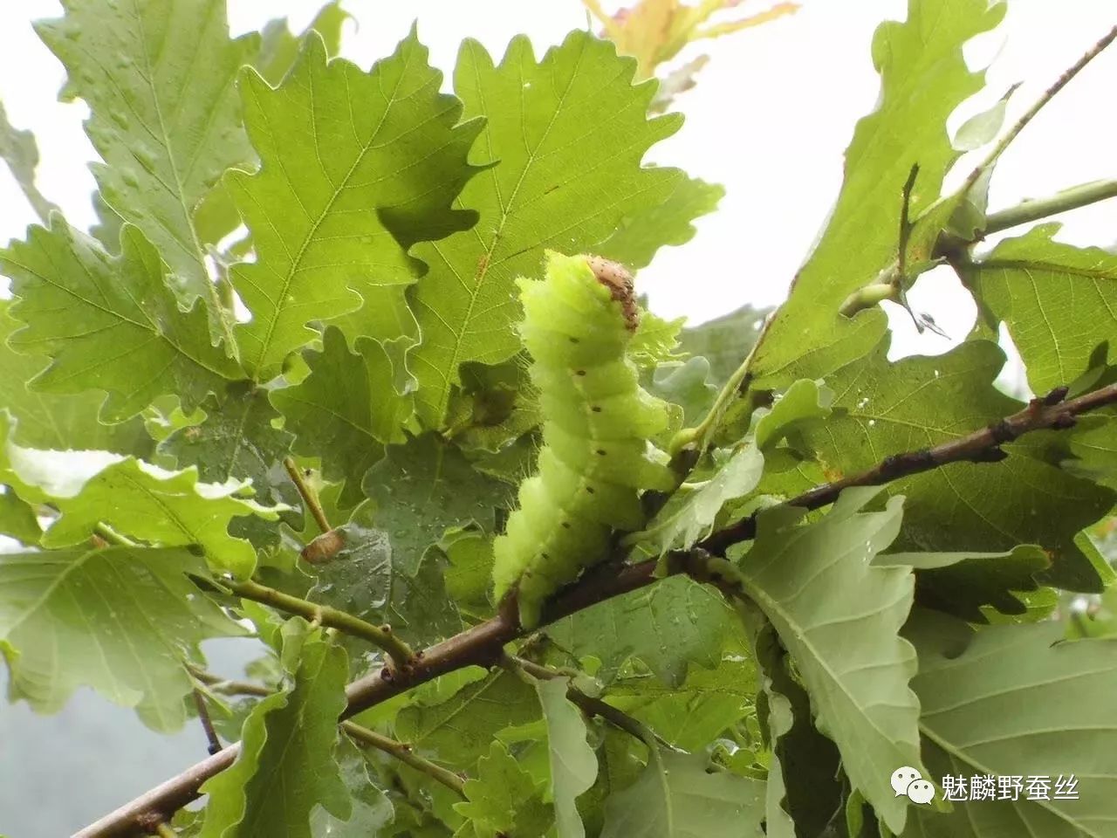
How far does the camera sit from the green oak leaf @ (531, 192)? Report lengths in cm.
29.1 centimetres
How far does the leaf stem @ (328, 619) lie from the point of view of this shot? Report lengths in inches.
11.4 inches
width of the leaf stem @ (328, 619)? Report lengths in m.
0.004 metres
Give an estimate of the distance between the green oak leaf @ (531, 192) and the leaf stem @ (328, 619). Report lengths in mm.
92 millimetres
